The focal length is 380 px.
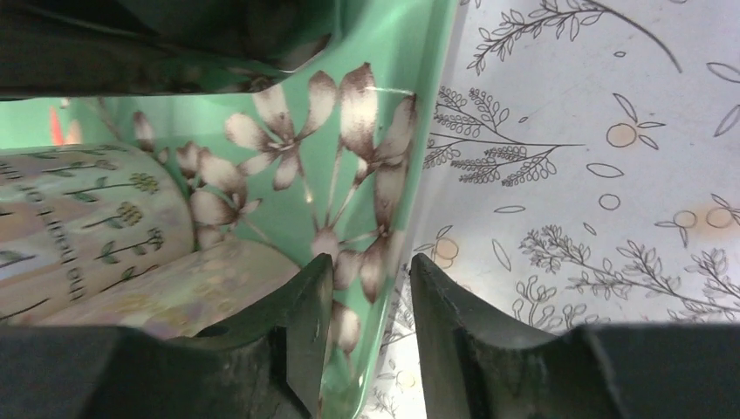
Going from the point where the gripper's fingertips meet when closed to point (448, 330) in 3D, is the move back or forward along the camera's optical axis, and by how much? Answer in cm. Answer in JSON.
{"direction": "back", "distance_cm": 7.4}

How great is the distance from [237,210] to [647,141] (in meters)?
0.170

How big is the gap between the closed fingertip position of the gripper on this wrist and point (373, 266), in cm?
1.5

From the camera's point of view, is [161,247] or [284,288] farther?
[161,247]

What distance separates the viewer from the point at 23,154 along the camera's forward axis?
0.156 meters

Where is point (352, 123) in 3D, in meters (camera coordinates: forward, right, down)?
(0.152, -0.009, -0.036)

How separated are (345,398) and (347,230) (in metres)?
0.089

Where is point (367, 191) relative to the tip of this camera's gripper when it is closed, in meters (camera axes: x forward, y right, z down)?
(0.008, -0.002, -0.028)

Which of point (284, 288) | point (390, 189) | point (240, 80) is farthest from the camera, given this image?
point (390, 189)

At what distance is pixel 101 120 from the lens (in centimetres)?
20.5

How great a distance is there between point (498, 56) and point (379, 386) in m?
0.155

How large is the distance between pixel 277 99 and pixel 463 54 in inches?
3.11

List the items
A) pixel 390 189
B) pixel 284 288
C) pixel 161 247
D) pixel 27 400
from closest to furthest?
pixel 27 400 < pixel 284 288 < pixel 390 189 < pixel 161 247

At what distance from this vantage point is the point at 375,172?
15.4cm

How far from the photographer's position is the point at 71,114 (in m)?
0.213

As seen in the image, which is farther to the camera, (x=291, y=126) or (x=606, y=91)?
(x=291, y=126)

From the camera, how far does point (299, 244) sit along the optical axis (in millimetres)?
177

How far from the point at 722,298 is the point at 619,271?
0.031 metres

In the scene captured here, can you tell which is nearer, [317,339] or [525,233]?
[317,339]

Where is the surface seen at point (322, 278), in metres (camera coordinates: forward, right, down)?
(0.121, -0.016, 0.021)

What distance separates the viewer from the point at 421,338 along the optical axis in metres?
0.120

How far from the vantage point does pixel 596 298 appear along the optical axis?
140mm

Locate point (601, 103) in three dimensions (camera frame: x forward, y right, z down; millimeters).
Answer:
(124, 76, -37)

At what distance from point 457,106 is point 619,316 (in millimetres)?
98

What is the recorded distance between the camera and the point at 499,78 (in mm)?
133

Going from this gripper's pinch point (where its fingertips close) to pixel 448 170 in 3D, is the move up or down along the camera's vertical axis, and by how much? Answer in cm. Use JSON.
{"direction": "up", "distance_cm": 3.5}

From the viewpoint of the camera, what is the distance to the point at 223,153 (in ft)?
0.589
